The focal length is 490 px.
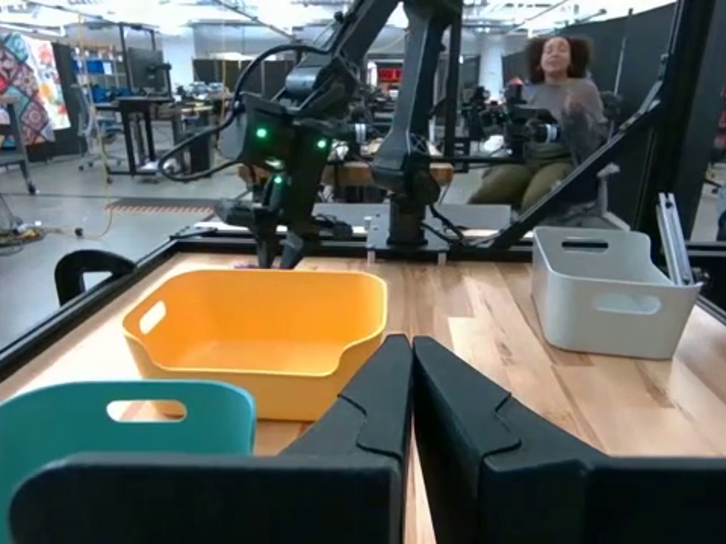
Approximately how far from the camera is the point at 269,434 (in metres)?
0.37

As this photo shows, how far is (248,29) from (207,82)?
65.0 cm

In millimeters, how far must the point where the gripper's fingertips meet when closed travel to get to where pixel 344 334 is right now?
375

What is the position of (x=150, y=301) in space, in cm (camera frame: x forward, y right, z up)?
(42.6, -18.4, -2.6)

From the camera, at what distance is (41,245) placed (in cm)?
363.0

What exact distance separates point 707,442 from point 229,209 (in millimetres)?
512

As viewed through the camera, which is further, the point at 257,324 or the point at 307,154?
the point at 307,154

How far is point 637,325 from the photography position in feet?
1.52

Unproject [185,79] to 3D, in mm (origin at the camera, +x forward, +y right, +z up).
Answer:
(4851, -1754, 1905)

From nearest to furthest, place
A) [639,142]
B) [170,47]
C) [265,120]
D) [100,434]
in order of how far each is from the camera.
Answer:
[100,434] < [265,120] < [639,142] < [170,47]

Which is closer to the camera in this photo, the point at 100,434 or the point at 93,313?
the point at 100,434

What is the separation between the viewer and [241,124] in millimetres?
533

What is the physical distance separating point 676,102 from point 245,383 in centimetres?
66.6

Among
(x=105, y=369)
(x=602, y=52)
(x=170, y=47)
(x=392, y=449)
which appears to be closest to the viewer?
(x=392, y=449)

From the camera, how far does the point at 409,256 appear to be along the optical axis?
748 millimetres

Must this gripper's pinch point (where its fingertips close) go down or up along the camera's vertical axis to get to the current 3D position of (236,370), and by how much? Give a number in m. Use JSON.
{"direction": "down", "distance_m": 0.053}

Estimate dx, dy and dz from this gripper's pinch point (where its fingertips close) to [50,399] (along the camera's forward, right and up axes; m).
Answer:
(0.181, -0.197, -0.056)

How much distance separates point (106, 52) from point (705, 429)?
18.649ft

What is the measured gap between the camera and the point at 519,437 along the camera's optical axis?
2.41 inches

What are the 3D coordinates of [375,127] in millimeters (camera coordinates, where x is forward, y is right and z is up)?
(1901, 50, 560)

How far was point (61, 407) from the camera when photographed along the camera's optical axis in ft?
0.96

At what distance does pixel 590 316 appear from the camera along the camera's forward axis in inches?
18.61

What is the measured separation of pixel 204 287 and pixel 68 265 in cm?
26.6

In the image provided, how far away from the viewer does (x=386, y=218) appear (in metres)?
0.88

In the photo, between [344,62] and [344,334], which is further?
[344,62]

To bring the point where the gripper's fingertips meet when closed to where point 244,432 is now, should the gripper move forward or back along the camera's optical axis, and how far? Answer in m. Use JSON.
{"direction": "forward", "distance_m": 0.175}
